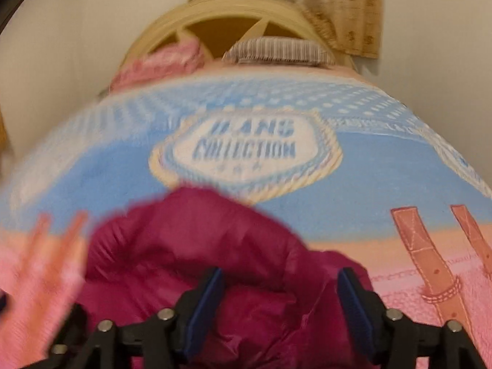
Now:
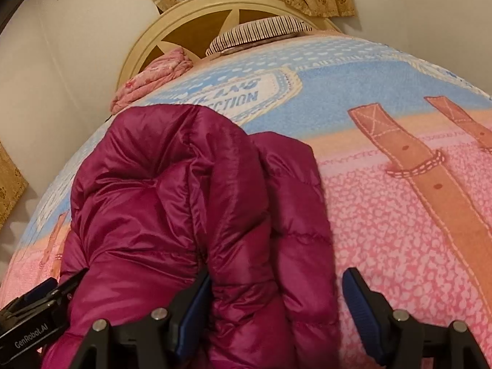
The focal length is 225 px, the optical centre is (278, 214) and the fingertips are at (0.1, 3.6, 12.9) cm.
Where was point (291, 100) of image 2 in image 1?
[334, 173]
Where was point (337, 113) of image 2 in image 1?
[381, 210]
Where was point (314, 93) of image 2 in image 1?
[356, 171]
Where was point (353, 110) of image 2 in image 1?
[395, 212]
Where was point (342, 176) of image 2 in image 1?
[391, 296]
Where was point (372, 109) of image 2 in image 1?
[411, 214]
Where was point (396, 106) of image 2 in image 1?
[429, 213]
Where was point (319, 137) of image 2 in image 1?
[369, 243]
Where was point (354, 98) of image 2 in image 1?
[394, 192]
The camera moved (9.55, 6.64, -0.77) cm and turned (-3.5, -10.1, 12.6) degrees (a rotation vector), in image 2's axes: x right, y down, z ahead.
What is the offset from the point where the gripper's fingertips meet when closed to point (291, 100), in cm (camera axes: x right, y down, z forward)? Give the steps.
In image 1: (334, 173)
Lens distortion: noticeable, but triangulation still works here
Corrected for the turn = (334, 173) rotated by (3.5, 10.1, -12.6) degrees = (366, 139)
Disparity in x = 366 - 291 = 75 px
Pixels from centre = 366 - 278 = 88 px
Depth = (focal length * move right - pixels from centre * move ahead) / disparity = (225 * 9.55 - 88 * (-0.77)) / 75 = (2148.75 - (-67.76)) / 75 = 2216.51 / 75 = 29.6 cm
Right of the camera ~ 1.8 cm
Down from the camera ~ -16.5 cm
From the fingertips = (right, down, depth) - fingertips = (1.8, -16.5, 29.6) - (0.1, 3.6, 12.9) = (1.7, -20.1, 16.7) cm
Is that point where the fingertips would close? no
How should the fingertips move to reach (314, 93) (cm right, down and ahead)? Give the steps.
In image 1: (356, 171)
Lens distortion: noticeable, but triangulation still works here
Corrected for the turn = (356, 171) rotated by (3.5, 10.1, -12.6) degrees = (391, 130)
Disparity in x = 391 - 314 = 77 px
Pixels from centre = 391 - 278 = 113 px
Depth = (focal length * move right - pixels from centre * move ahead) / disparity = (225 * 9.55 - 113 * (-0.77)) / 77 = (2148.75 - (-87.01)) / 77 = 2235.76 / 77 = 29.0 cm
Right of the camera ~ 5.2 cm
Down from the camera ~ -17.5 cm
From the fingertips = (right, down, depth) - fingertips = (5.2, -17.5, 29.0) - (0.1, 3.6, 12.9) = (5.1, -21.1, 16.1) cm
Is that point where the fingertips would close? no
